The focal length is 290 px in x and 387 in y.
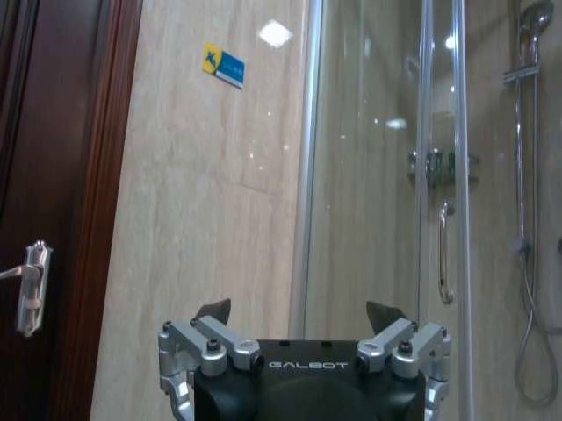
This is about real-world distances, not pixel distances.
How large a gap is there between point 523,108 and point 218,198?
1227 mm

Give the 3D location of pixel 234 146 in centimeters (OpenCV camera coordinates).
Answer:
(-13.9, -13.8, 78.4)

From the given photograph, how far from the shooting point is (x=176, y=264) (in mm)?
674

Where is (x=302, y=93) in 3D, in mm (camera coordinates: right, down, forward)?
(56, -297, 943)

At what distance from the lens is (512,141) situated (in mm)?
1175

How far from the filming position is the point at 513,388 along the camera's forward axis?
107.3 cm

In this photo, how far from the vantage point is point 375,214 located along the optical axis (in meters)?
0.700

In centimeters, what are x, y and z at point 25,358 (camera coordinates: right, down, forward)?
(-53.3, 22.4, 58.3)

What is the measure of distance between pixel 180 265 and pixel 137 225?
0.384ft

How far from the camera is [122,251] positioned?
2.000 ft

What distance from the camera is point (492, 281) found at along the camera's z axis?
1.173 meters

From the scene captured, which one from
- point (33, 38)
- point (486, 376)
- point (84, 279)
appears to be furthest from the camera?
point (486, 376)

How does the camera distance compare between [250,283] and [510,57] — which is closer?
[250,283]

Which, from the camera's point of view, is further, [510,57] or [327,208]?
[510,57]

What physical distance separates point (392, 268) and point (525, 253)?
80.3 cm

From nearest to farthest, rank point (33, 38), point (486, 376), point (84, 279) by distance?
point (84, 279)
point (33, 38)
point (486, 376)

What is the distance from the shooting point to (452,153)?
1.978 feet

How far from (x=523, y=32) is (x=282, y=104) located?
3.462 feet

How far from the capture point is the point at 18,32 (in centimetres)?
60.3

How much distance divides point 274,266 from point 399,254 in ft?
1.162

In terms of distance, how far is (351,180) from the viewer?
773 millimetres

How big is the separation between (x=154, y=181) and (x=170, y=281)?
17.6cm
